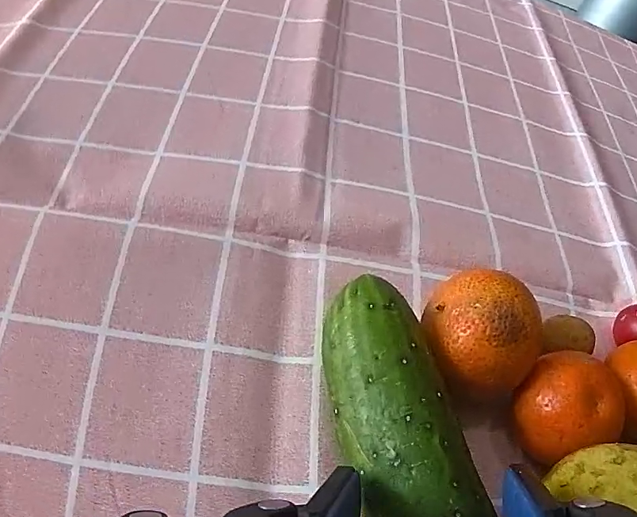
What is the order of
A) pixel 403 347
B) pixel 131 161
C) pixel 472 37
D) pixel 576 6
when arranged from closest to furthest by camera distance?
pixel 403 347
pixel 131 161
pixel 472 37
pixel 576 6

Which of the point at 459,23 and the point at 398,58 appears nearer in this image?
the point at 398,58

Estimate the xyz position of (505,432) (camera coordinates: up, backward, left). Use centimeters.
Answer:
(-6.5, -20.5, -6.9)

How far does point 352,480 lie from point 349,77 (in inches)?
9.73

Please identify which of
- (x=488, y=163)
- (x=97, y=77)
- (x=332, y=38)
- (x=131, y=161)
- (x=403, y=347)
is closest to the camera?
(x=403, y=347)

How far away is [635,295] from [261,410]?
0.192 metres

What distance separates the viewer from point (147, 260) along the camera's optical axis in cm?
22.0

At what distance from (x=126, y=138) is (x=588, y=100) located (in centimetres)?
31.1

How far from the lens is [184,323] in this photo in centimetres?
20.7

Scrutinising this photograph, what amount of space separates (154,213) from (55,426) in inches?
3.71

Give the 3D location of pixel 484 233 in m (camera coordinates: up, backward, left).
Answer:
(0.012, -0.267, -0.076)

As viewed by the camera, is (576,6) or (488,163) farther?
(576,6)

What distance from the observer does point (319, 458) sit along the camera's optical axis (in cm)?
18.6

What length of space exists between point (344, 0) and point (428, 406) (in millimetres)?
310

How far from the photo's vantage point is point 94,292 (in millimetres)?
207

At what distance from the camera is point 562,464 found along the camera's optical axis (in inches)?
6.39

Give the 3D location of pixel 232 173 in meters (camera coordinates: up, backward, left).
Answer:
(0.037, -0.255, 0.038)

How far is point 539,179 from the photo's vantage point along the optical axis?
0.307 meters

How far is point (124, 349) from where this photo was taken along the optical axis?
0.644 feet

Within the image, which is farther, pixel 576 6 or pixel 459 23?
pixel 576 6

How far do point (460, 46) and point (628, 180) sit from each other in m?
0.145

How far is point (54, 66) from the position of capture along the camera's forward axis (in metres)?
0.282

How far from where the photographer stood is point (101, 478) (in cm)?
16.8
